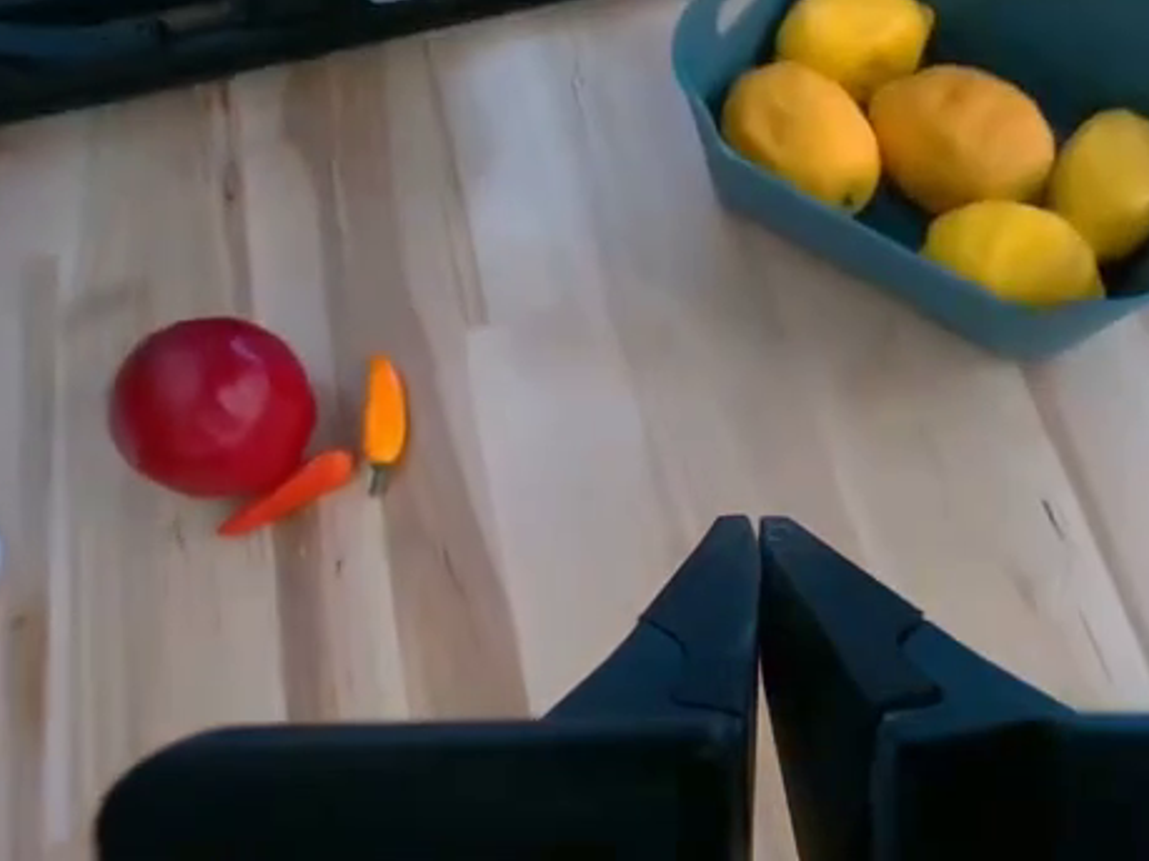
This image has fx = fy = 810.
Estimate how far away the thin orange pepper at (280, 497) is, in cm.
31.4
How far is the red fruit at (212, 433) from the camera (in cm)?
29.7
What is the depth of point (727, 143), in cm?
33.1
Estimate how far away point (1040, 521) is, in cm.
31.3
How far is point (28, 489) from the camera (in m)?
0.328
